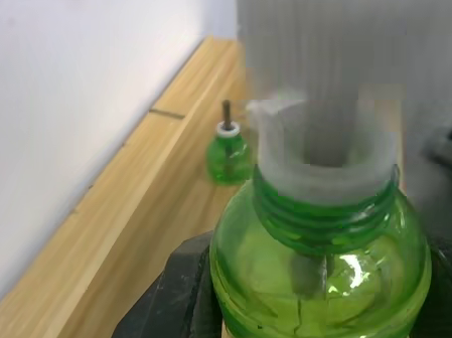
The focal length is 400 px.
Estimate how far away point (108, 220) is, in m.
0.34
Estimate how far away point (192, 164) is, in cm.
39.7
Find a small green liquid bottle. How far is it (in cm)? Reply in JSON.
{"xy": [321, 287], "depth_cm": 6.5}
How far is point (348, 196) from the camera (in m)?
0.06
